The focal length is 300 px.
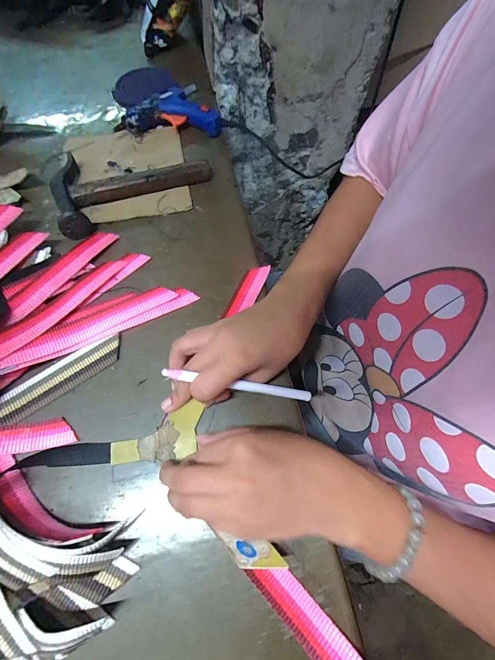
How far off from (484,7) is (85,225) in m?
0.37

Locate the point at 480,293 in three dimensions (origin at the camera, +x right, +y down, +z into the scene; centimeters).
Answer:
(13.5, -2.1, 17.1)

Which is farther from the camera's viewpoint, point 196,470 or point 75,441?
point 75,441

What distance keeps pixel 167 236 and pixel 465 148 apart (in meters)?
0.28

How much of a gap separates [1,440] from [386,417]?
32.5cm

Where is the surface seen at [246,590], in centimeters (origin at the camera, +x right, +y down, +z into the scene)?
(-0.1, 19.3, 22.0)

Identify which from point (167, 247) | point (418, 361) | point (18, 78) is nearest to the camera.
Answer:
point (418, 361)

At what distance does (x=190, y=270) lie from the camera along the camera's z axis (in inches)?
13.20

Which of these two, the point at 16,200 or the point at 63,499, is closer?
the point at 63,499

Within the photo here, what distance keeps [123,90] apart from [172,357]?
483mm

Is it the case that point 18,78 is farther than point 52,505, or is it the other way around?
point 18,78

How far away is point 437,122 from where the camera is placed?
0.657 feet

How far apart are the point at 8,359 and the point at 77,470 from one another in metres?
0.12

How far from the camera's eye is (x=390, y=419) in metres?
0.25

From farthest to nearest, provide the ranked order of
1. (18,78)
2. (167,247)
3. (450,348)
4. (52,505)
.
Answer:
(18,78), (167,247), (52,505), (450,348)

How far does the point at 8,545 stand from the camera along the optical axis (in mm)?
199

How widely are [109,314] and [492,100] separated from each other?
329 millimetres

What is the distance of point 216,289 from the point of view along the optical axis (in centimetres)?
32.5

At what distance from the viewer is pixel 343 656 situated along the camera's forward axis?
200 millimetres

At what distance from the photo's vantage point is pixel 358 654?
0.662 feet

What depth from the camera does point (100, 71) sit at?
1.625 feet

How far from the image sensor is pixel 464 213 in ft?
0.56

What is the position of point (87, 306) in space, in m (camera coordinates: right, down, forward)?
(-0.167, -0.025, 0.309)
